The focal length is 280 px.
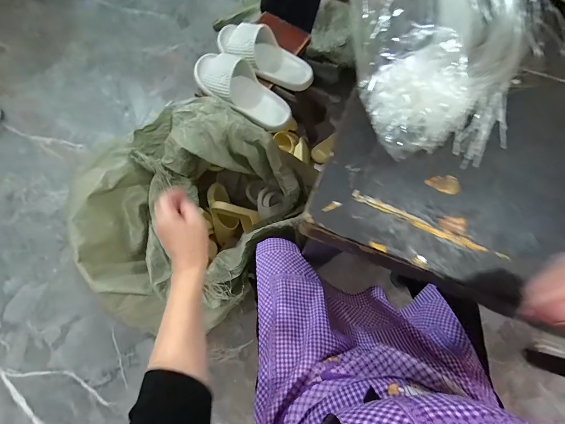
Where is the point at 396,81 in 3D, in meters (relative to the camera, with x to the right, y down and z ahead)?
(0.109, -0.124, 0.271)

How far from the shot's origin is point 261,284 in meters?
0.597

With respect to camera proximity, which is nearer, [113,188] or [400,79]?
[400,79]

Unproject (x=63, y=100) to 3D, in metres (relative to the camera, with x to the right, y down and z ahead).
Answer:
(-1.120, -0.570, 1.452)

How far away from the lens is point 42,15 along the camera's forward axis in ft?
5.557

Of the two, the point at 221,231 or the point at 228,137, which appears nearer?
the point at 228,137

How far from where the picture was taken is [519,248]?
0.894 ft

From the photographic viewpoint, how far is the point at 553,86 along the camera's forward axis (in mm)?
328

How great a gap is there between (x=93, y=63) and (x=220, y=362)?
163.2 cm

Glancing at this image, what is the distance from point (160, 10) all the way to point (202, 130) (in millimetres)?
1403

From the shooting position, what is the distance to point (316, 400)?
1.325ft

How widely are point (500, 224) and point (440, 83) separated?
149 millimetres

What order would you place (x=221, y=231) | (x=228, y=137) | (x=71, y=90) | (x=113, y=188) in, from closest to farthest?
(x=228, y=137), (x=113, y=188), (x=221, y=231), (x=71, y=90)

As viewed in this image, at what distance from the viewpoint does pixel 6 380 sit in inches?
42.29

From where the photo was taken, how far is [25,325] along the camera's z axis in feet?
3.648

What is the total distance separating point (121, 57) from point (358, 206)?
179.1 cm

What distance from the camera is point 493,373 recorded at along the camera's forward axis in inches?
41.84

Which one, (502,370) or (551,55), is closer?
(551,55)

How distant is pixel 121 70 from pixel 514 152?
1.801 metres

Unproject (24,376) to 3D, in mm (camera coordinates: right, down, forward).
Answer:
(-973, 619, 1069)

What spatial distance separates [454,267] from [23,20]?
2500 millimetres

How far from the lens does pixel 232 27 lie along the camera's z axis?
779 millimetres

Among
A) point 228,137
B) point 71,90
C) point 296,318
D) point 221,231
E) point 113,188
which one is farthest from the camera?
point 71,90
